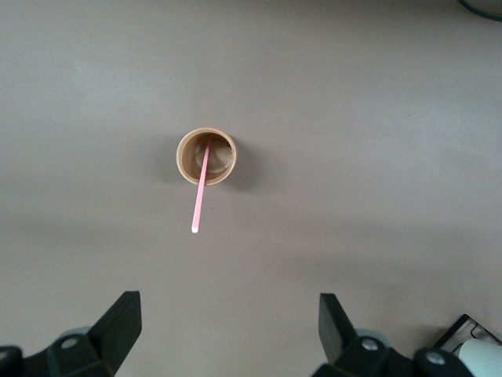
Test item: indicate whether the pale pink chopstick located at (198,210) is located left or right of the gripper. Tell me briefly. To grasp the pale pink chopstick located at (198,210), the jaws have to slide left.
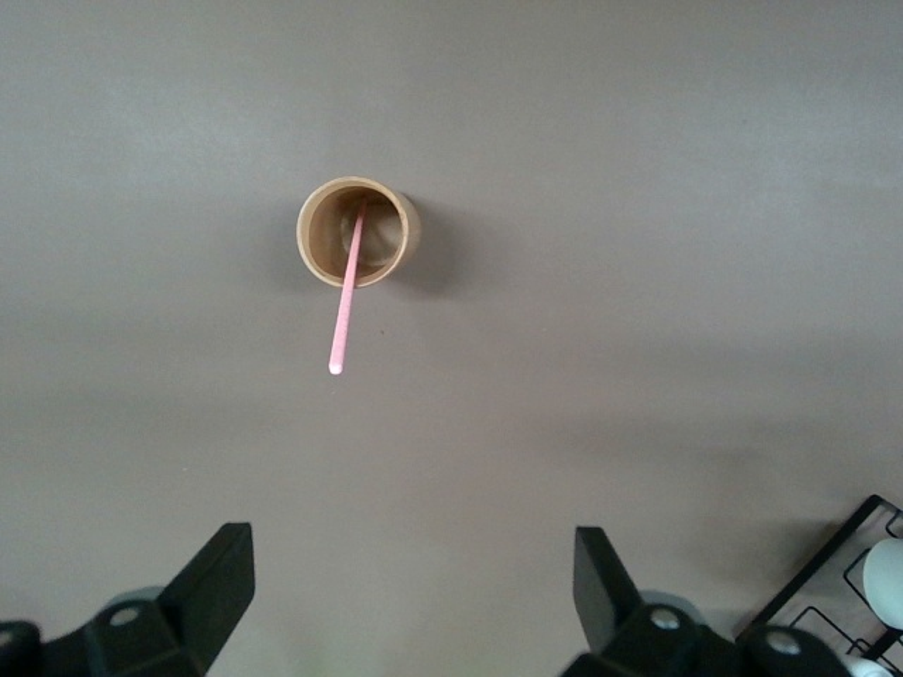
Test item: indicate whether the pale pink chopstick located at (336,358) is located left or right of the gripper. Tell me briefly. To grasp the pale pink chopstick located at (336,358), the jaws have to slide left.
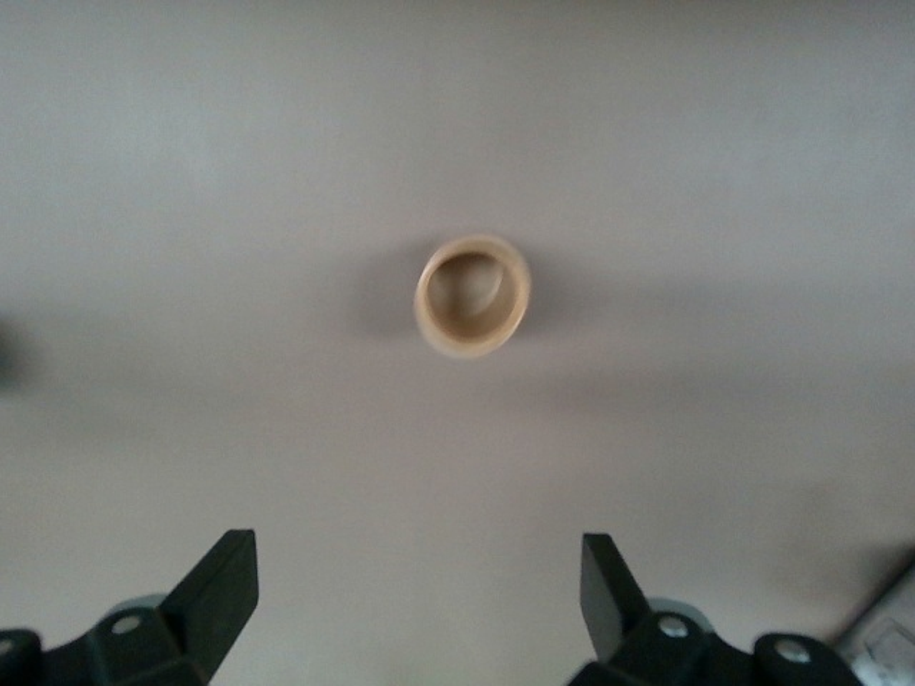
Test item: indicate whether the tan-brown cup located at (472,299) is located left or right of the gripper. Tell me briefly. To grasp the tan-brown cup located at (472,299), the jaws have to slide right.
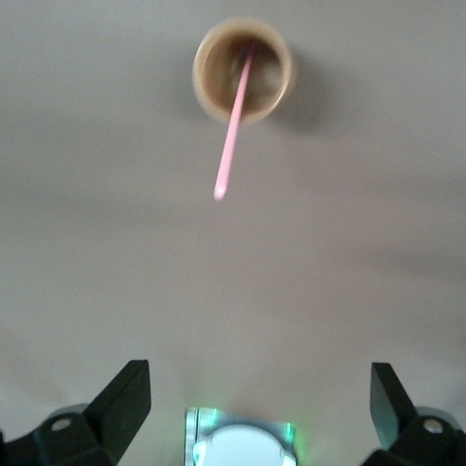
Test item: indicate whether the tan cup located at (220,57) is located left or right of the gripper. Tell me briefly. To grasp the tan cup located at (220,57), the jaws have to slide left.
